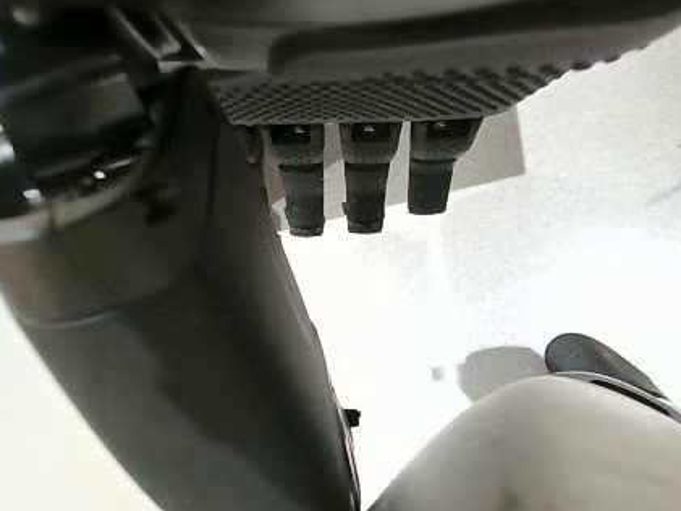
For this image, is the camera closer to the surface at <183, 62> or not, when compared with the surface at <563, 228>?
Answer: yes
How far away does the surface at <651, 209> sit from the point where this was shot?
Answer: approx. 59.0 centimeters
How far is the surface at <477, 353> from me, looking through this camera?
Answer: approx. 62.2 centimeters
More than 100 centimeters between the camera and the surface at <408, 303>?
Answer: no
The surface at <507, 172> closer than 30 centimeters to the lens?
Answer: no
